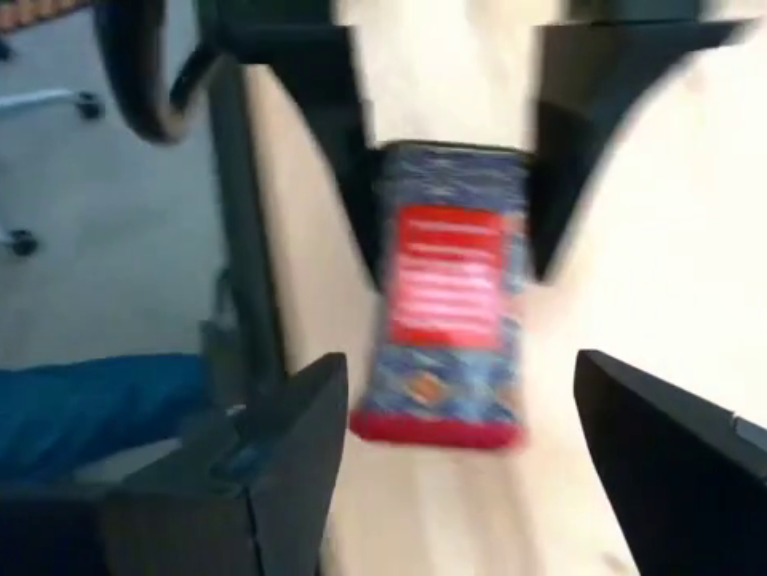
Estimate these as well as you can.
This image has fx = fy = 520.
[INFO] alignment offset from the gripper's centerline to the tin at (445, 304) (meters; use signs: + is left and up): (0.001, 0.006)
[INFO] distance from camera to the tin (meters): 0.132
